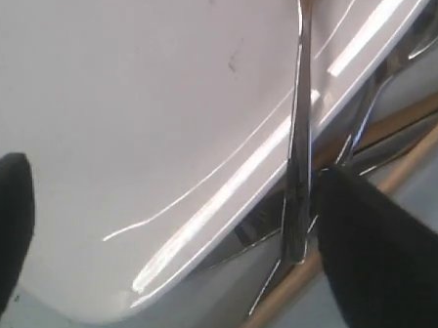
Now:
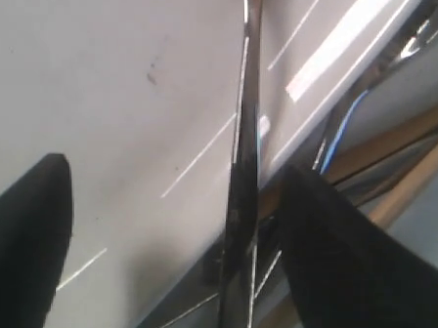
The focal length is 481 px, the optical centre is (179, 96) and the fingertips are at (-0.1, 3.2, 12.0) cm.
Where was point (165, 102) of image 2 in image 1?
[242, 84]
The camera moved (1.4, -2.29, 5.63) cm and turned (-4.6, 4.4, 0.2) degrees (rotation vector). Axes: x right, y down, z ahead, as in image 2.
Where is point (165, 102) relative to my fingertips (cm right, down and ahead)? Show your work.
Same point in image 1: (242, 84)
Lens distortion: small
With the camera's turn undone = (242, 84) rotated by (4.6, -4.4, -0.2) degrees = (205, 45)
Shift in y = 45 - 102 = -57 px
Pixels from centre = 45 - 96 = -51 px
Depth = (focal length * move down - pixels from centre * move ahead) / shift = (481 * (-2.29) - (-51) * 5.63) / (-57) = (-1101.49 - (-287.13)) / (-57) = -814.36 / (-57) = 14.3 cm
Right of the camera = (x - centre x) * depth / focal length = (165 - 179) * 14.3 / 481 = -0.4 cm
Down from the camera = (y - centre y) * depth / focal length = (102 - 96) * 14.3 / 481 = 0.2 cm
From the fingertips = (right, down, depth) - fingertips = (-0.4, 0.2, 14.3) - (-0.1, 3.2, 12.0) = (-0.3, -3.0, 2.3) cm
If I closed now, would that point be between the fingertips? no
